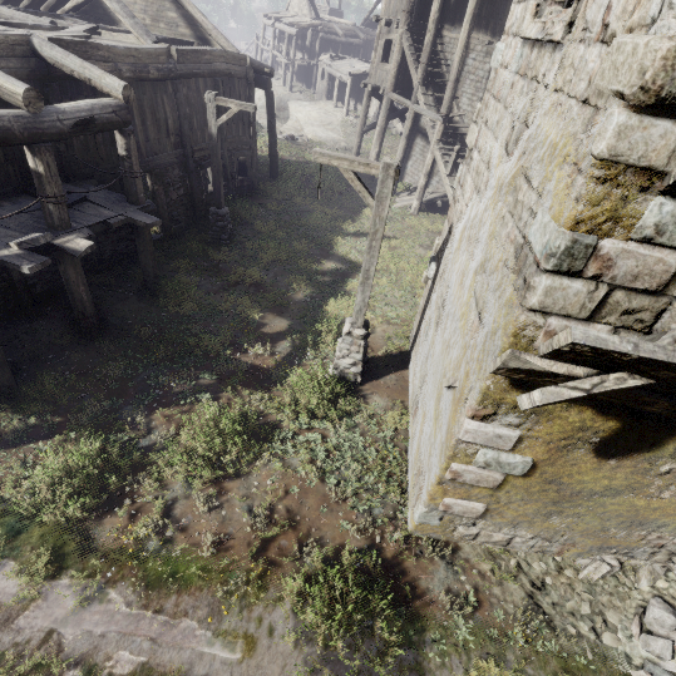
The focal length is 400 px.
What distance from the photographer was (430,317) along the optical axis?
8.73 m

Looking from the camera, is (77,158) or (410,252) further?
(410,252)

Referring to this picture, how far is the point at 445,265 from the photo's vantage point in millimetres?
8297

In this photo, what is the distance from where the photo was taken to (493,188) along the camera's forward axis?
5829 mm

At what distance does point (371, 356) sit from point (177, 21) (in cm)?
1669

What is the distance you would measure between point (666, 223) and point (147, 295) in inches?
477

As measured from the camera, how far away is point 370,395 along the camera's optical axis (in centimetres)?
961

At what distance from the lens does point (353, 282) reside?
14444mm

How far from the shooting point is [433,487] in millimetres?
5898

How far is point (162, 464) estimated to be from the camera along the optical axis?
7.52 m

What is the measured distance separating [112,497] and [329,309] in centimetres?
768

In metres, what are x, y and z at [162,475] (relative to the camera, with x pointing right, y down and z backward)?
(-3.30, 2.63, -7.60)

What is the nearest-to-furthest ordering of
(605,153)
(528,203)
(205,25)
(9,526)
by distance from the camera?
(605,153) < (528,203) < (9,526) < (205,25)

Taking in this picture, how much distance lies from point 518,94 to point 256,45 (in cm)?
5577

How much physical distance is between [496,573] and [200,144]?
16722mm

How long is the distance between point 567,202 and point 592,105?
785mm

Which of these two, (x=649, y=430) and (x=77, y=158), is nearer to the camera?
(x=649, y=430)

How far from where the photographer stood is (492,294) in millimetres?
4894

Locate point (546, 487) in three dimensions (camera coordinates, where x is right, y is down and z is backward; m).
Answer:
(2.98, 2.14, -5.48)

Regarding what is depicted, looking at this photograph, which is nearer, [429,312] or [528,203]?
[528,203]

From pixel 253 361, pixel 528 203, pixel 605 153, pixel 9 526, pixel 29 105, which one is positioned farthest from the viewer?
pixel 253 361

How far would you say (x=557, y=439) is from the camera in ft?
16.0

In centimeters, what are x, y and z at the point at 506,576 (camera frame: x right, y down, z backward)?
(276, 392, -624)
